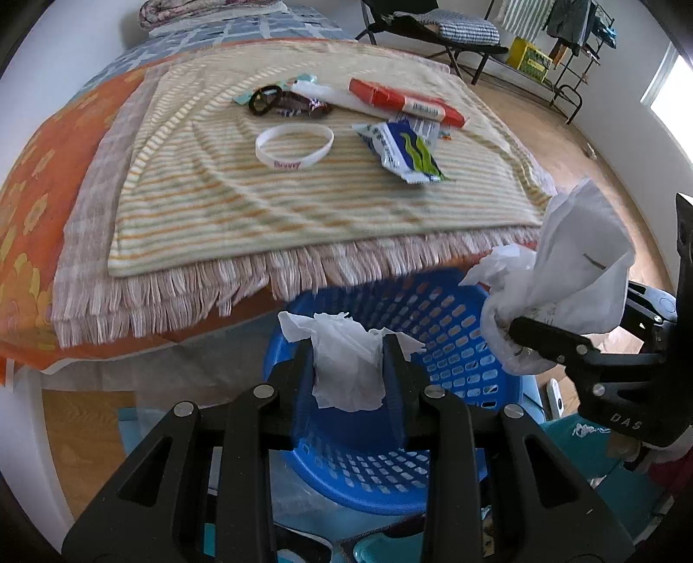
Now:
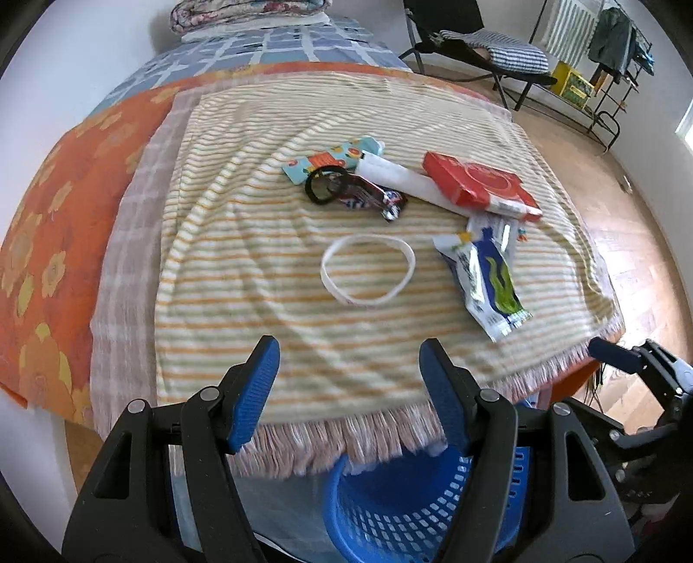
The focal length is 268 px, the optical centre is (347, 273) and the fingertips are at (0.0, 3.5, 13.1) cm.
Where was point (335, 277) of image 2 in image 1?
[268, 153]
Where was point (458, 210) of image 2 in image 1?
[379, 114]
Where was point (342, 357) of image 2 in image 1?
[269, 204]
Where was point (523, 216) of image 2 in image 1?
[444, 119]
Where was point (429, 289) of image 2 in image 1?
[350, 160]
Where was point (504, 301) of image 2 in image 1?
[423, 167]
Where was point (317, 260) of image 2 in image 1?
[253, 144]
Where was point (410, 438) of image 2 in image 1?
[336, 273]
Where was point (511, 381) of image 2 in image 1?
[446, 238]
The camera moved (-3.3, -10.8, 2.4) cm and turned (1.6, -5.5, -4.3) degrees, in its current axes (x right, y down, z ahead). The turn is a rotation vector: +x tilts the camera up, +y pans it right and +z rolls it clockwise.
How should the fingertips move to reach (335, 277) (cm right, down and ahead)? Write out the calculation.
Match in image 1: (268, 153)
Lens distortion: too large to triangulate
Estimated depth ~ 19.9 cm
Right of the camera = (x - centre x) * depth / focal length = (335 - 347) * 19.9 / 268 = -0.9 cm
Down from the camera = (y - centre y) * depth / focal length = (277 - 273) * 19.9 / 268 = 0.3 cm
Offset = (right, down, depth) - fingertips = (-0.9, 0.3, 19.9) - (0.0, 3.5, 13.1) = (-0.9, -3.2, 6.8) cm
Between the fingers? no
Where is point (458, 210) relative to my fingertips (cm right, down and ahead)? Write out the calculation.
Match in image 1: (379, 114)
Lens distortion: too large to triangulate
Estimated depth ~ 24.0 cm
Right of the camera ~ 10.8 cm
Down from the camera ~ -6.1 cm
Offset = (right, down, depth) - fingertips = (10.8, -6.1, 24.0) - (0.0, 3.5, 13.1) = (10.8, -9.6, 10.9) cm
Between the fingers? no
